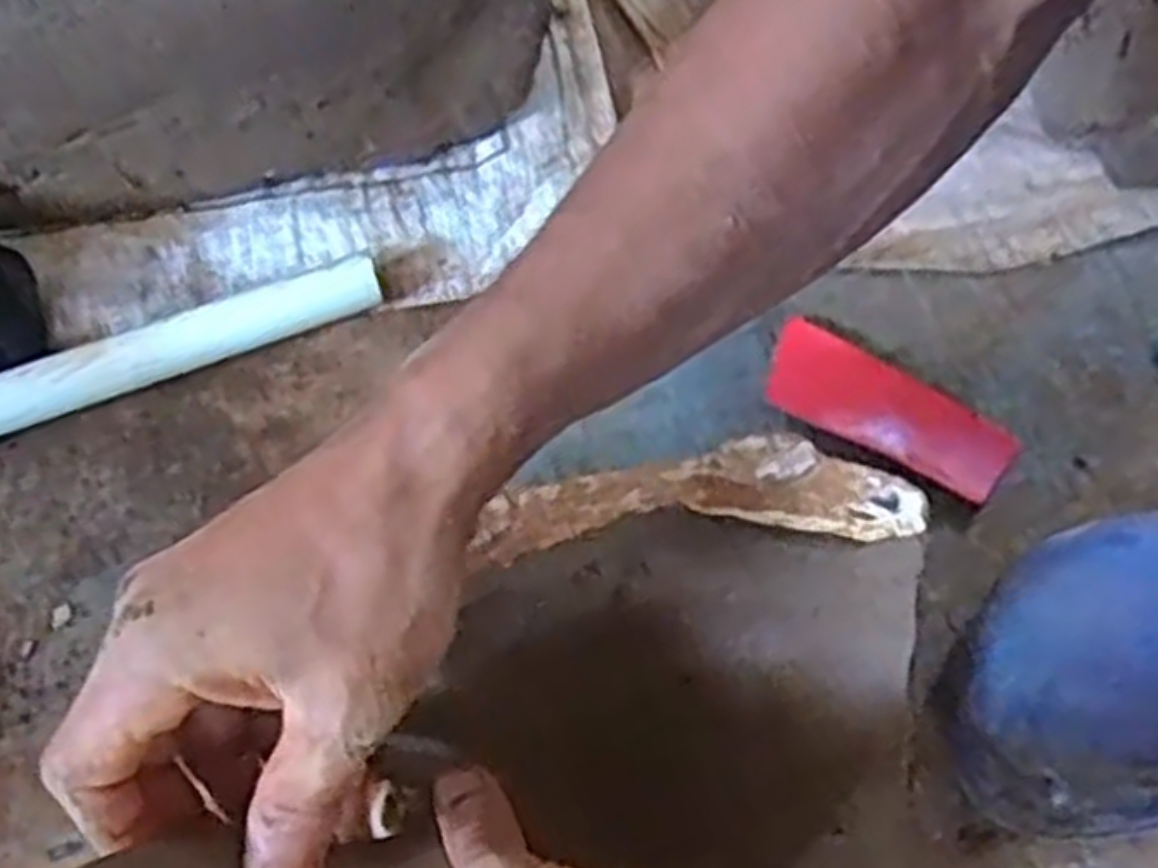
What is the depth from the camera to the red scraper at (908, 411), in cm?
52.6
